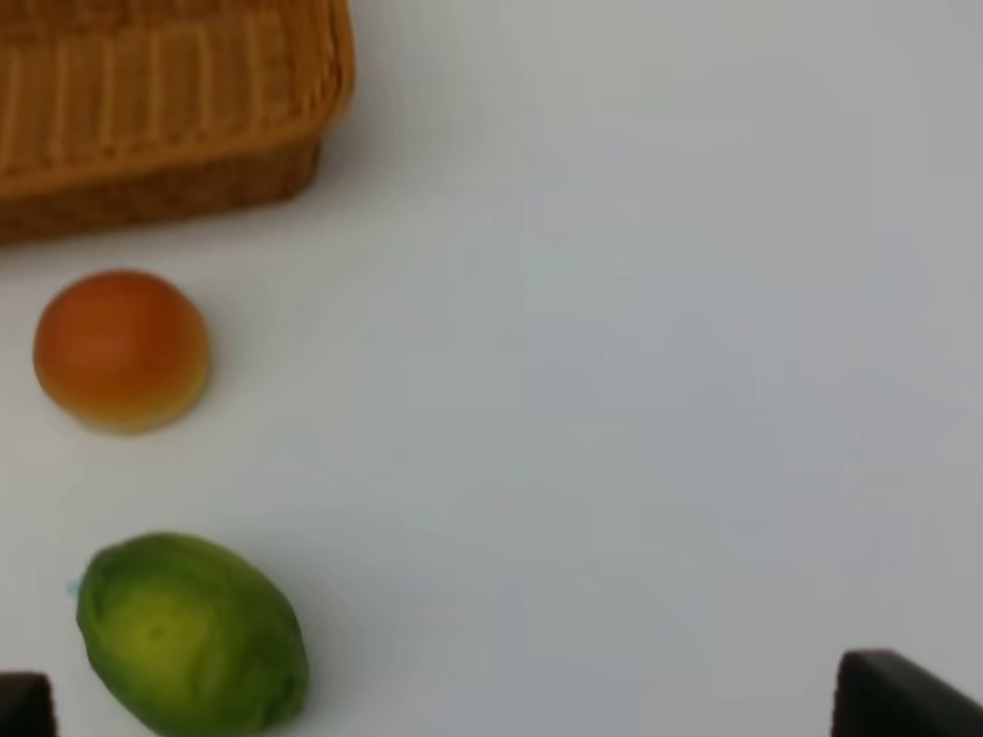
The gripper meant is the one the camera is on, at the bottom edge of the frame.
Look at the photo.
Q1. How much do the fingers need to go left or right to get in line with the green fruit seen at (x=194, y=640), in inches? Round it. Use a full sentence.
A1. Measured sideways from the fingers, the position of the green fruit seen at (x=194, y=640) is 3 in to the left.

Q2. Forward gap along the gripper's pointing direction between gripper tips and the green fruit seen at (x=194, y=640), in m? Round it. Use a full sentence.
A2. Moving straight along its axis, the tool tip reaches the level of the green fruit seen at (x=194, y=640) after 0.18 m.

